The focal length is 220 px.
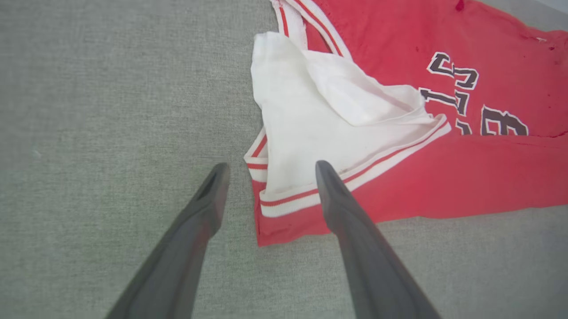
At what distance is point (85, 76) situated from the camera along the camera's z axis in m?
0.14

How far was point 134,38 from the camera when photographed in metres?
0.15

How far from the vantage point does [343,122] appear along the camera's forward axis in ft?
0.56

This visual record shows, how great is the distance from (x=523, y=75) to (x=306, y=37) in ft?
0.94

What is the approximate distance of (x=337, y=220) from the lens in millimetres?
78

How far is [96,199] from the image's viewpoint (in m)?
0.13

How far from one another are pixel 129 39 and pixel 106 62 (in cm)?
2.4

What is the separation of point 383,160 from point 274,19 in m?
0.15

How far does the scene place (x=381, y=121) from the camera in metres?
0.17

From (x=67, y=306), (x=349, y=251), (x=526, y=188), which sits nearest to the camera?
(x=349, y=251)

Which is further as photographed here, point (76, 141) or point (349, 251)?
point (76, 141)

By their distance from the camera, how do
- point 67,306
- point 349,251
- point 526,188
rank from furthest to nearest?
1. point 526,188
2. point 67,306
3. point 349,251

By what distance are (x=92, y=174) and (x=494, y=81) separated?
1.248ft

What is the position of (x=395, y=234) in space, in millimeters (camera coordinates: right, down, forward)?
(93, 68, 179)

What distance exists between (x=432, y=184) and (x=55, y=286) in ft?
0.93

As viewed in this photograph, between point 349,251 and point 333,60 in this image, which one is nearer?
point 349,251

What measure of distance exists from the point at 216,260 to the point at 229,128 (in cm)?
9.1

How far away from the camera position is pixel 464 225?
0.20 metres

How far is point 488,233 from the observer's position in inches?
8.07

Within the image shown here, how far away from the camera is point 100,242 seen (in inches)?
5.16

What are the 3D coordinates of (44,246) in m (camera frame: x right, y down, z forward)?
(-0.145, 0.058, 0.124)

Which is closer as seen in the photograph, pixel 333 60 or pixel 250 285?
pixel 250 285

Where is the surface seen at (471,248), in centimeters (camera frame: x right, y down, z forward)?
(18.0, 9.2, 19.9)
